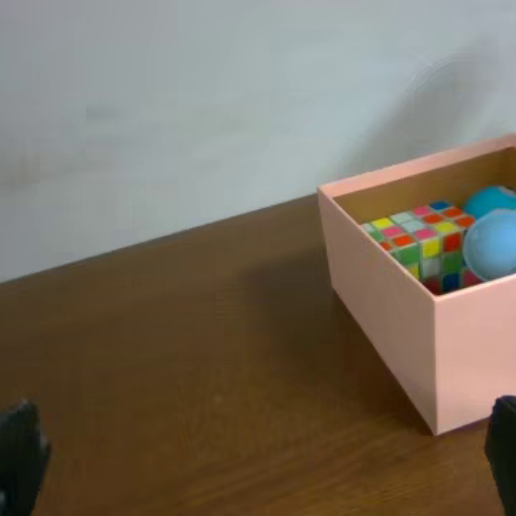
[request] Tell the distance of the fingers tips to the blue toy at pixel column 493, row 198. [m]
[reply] approximately 0.360m
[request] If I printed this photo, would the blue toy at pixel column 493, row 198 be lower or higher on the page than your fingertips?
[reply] higher
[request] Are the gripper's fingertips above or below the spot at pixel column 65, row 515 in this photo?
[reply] above
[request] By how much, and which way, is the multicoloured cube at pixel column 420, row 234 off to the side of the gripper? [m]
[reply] right by 0.122m
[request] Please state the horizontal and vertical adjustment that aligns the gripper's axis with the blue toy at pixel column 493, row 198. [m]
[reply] right by 0.188m and down by 0.054m
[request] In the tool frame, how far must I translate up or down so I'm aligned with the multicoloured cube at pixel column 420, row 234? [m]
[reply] down by 0.075m
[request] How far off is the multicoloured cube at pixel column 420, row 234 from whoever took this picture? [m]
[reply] approximately 0.376m
